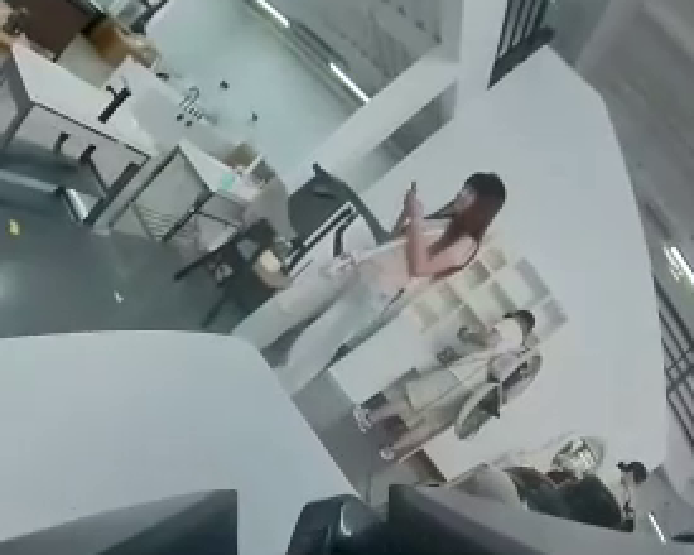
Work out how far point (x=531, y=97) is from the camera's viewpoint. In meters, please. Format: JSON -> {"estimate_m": 3.529}
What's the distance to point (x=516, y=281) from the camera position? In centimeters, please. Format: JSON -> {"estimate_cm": 333.0}
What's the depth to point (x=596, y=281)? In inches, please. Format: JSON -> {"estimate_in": 128.7}
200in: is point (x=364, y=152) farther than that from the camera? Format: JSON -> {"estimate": false}
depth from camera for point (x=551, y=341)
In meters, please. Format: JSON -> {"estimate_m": 3.313}
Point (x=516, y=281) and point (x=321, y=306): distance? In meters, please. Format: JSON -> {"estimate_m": 2.228}
